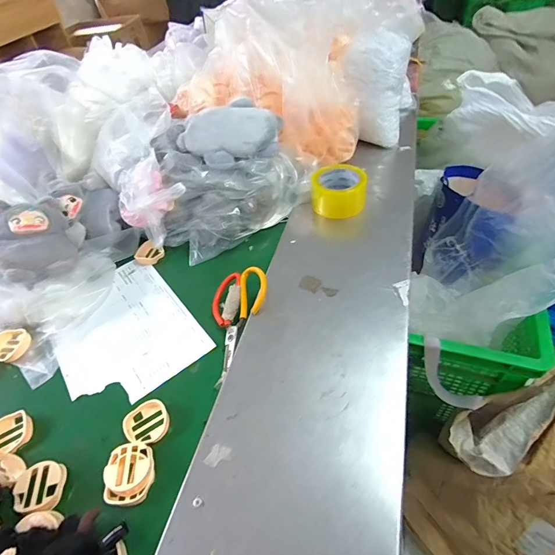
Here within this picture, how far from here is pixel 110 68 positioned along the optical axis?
0.98 meters

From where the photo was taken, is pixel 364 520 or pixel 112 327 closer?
pixel 364 520

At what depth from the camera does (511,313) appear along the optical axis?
598 mm

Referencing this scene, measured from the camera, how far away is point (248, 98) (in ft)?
2.41

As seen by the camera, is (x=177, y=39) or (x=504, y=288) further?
(x=177, y=39)

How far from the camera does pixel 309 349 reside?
498 mm

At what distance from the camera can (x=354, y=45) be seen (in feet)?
2.63

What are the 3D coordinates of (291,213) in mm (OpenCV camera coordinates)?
(30, -135, 740)

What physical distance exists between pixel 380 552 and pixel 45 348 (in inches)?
22.01

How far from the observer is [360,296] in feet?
1.85

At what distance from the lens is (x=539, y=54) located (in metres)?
2.09

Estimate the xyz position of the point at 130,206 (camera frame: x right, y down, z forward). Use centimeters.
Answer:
(-27.1, -13.1, 64.5)

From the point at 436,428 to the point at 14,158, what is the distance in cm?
121.6

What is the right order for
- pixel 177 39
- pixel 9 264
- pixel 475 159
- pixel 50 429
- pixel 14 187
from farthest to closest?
pixel 177 39 → pixel 475 159 → pixel 14 187 → pixel 9 264 → pixel 50 429

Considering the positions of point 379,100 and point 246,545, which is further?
point 379,100

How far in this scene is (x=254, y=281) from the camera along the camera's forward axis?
1.950 feet

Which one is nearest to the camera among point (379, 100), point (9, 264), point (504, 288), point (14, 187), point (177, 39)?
point (9, 264)

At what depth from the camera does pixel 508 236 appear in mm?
767

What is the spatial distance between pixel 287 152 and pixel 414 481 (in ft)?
2.79

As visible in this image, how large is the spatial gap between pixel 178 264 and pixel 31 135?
418mm

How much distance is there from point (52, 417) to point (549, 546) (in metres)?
0.88

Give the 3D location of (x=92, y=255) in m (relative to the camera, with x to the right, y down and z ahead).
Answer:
(-0.357, -0.043, 0.675)

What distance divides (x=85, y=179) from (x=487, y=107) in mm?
1030
